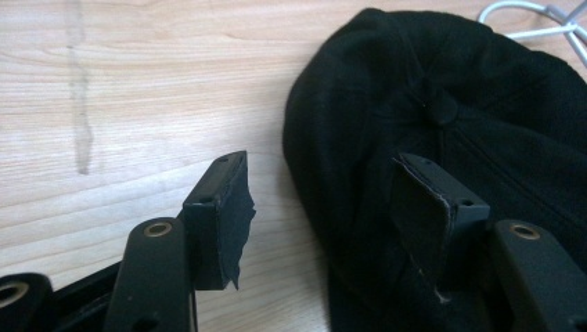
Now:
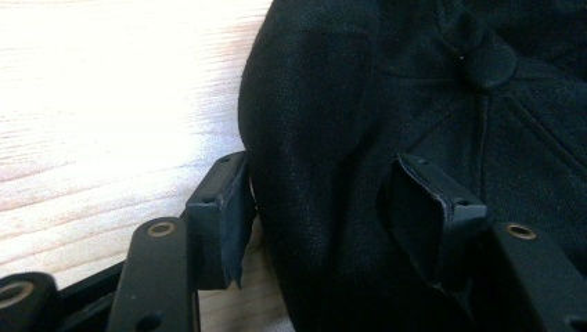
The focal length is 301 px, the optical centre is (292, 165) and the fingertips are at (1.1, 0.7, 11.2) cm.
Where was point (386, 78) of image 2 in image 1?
[376, 118]
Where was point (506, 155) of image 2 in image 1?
[458, 170]
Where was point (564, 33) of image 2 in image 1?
[490, 90]
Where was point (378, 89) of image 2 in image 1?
[371, 125]
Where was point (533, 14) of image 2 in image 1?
[468, 78]
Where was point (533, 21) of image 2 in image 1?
[468, 83]
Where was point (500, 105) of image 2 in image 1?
[450, 136]
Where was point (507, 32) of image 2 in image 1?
[451, 89]
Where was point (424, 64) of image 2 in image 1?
[400, 109]
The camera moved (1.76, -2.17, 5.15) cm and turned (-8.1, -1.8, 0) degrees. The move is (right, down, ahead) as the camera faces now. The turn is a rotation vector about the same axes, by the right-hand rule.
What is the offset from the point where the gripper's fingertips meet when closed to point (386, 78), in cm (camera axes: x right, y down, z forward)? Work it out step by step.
In image 1: (376, 118)
Lens distortion: small
Without the rotation = (376, 118) rotated by (8.1, 1.8, 0) degrees = (389, 72)
Parallax in y = 72 - 78 = -6 px, too small to triangulate
Estimated depth ≈ 14.5 cm
Right of the camera = (x - centre x) * depth / focal length = (386 - 292) * 14.5 / 301 = 4.5 cm
Down from the camera = (y - centre y) * depth / focal length = (78 - 165) * 14.5 / 301 = -4.2 cm
Offset = (right, down, depth) - fingertips = (4.5, -4.2, 14.5) - (1.1, 0.7, 11.2) = (3.4, -4.9, 3.3) cm
Would closing now pinch that exact spot? no
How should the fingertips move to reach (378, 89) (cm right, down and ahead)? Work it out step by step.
In image 1: (371, 125)
Lens distortion: small
Without the rotation = (371, 125) rotated by (8.1, 1.8, 0) degrees = (384, 80)
Parallax in y = 80 - 89 = -9 px, too small to triangulate
Estimated depth ≈ 14.0 cm
Right of the camera = (x - centre x) * depth / focal length = (378 - 292) * 14.0 / 301 = 4.0 cm
Down from the camera = (y - centre y) * depth / focal length = (89 - 165) * 14.0 / 301 = -3.5 cm
Offset = (right, down, depth) - fingertips = (4.0, -3.5, 14.0) - (1.1, 0.7, 11.2) = (2.9, -4.2, 2.8) cm
Would closing now pinch that exact spot? no
